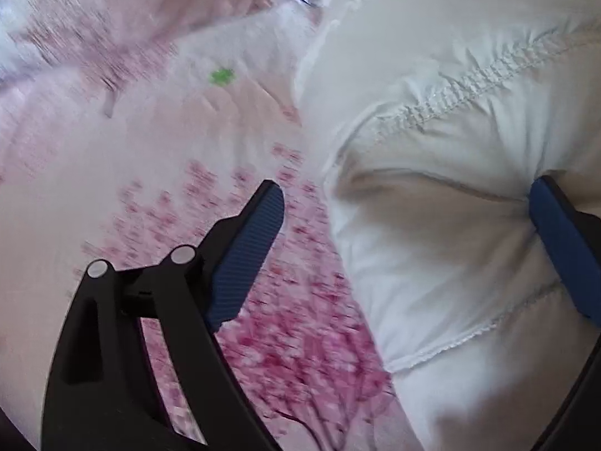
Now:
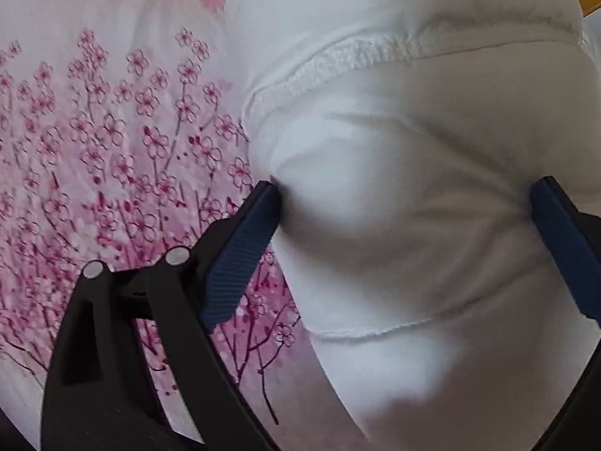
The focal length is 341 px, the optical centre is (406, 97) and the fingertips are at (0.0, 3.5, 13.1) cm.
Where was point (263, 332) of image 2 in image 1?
[372, 385]
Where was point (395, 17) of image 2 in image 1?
[403, 88]
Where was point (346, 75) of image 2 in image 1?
[374, 149]
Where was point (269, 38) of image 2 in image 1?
[322, 135]
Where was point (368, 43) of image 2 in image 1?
[388, 117]
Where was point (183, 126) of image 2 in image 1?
[289, 221]
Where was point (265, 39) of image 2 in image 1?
[320, 137]
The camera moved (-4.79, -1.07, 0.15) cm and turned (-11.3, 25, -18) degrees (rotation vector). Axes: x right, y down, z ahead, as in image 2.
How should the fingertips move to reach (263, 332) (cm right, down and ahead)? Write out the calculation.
Same point in image 1: (372, 385)
Lens distortion: significant, but it mostly cancels in the depth
Without the rotation = (372, 385) rotated by (11.3, -25, 18) degrees = (134, 281)
Shift in x = 134 - 263 = -129 px
Pixels from centre = 134 - 406 = -272 px
Depth = (focal length * move right - pixels from centre * move ahead) / shift = (341 * (-4.79) - (-272) * 0.15) / (-129) = (-1633.39 - (-40.8)) / (-129) = -1592.59 / (-129) = 12.3 cm
Right of the camera: about -6.8 cm
Down from the camera: about 11.2 cm
From the fingertips = (right, down, depth) - fingertips = (-6.8, 11.2, 12.3) - (0.0, 3.5, 13.1) = (-6.8, 7.7, -0.8) cm
Between the fingers? no
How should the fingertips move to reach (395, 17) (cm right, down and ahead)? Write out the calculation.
Same point in image 1: (403, 88)
Lens distortion: small
Without the rotation = (403, 88) rotated by (11.3, -25, 18) degrees = (258, -11)
Shift in x = 258 - 395 = -137 px
Pixels from centre = 258 - 406 = -148 px
Depth = (focal length * move right - pixels from centre * move ahead) / shift = (341 * (-4.79) - (-148) * 0.15) / (-137) = (-1633.39 - (-22.2)) / (-137) = -1611.19 / (-137) = 11.8 cm
Right of the camera = (x - centre x) * depth / focal length = (395 - 406) * 11.8 / 341 = -0.4 cm
Down from the camera = (y - centre y) * depth / focal length = (17 - 97) * 11.8 / 341 = -2.8 cm
From the fingertips = (right, down, depth) - fingertips = (-0.4, -2.8, 11.8) - (0.0, 3.5, 13.1) = (-0.4, -6.3, -1.3) cm
Between the fingers? no
